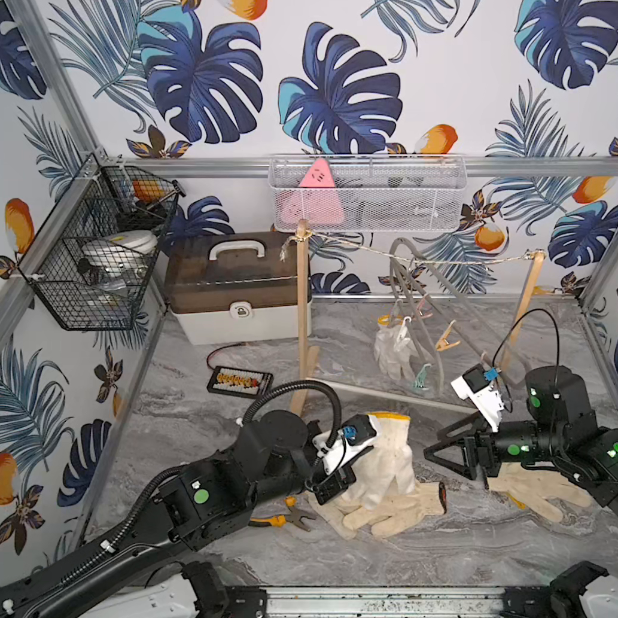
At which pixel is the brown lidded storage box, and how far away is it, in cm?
(226, 286), 97.3 cm
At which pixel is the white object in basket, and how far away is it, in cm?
(121, 253), 81.6 cm
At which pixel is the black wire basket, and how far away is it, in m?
(93, 264), 0.830 m
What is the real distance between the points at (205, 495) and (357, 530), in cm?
44.3
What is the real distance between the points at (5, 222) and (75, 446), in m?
0.44
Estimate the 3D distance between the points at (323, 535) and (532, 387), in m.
0.50
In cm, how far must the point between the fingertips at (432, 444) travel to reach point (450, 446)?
6.6
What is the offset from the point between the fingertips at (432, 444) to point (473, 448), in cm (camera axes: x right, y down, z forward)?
3.9, -1.3, -9.0
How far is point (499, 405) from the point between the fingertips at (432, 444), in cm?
12.2
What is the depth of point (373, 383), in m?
1.07
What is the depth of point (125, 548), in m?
0.45
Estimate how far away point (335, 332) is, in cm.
116.5
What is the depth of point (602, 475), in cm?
50.6
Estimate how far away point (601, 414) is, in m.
1.02
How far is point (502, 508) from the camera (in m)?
0.88
